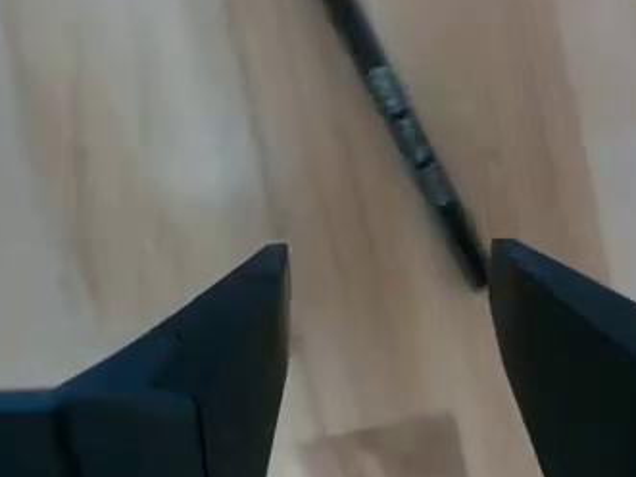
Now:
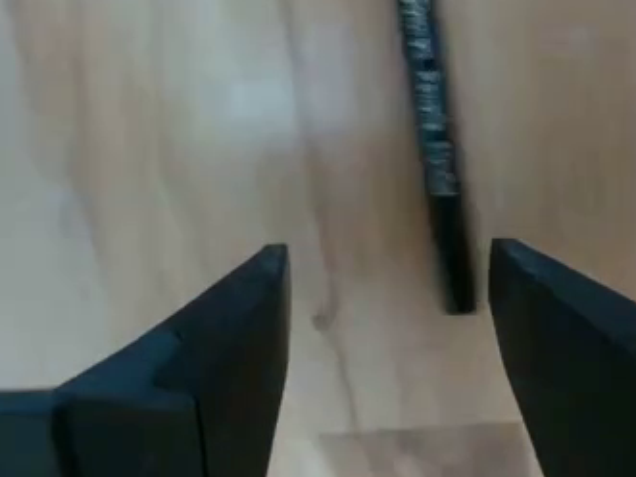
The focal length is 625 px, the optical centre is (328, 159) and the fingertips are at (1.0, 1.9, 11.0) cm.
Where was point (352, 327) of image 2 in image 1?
[313, 346]
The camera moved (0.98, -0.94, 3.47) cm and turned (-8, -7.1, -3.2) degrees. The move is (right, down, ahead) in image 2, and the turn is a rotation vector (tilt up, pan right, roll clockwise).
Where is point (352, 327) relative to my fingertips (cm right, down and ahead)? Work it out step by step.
Same point in image 1: (313, 346)
Lens distortion: small
Corrected for the turn = (313, 346) rotated by (8, 7.1, 3.2) degrees = (382, 256)
Parallax in y = 256 - 327 = -71 px
Pixels from centre = 256 - 159 = 97 px
Depth = (focal length × move down - pixels from centre × move ahead) / parallax = (625 × (-0.94) - 97 × 3.47) / (-71) = (-587.5 - 336.59) / (-71) = -924.09 / (-71) = 13.0 cm
Right of the camera = (x - centre x) × depth / focal length = (352 - 328) × 13.0 / 625 = 0.5 cm
Down from the camera = (y - centre y) × depth / focal length = (327 - 159) × 13.0 / 625 = 3.5 cm
From the fingertips = (right, down, depth) - fingertips = (0.5, 3.5, 13.0) - (1.0, 1.9, 11.0) = (-0.5, 1.6, 2.0) cm
Between the fingers? no
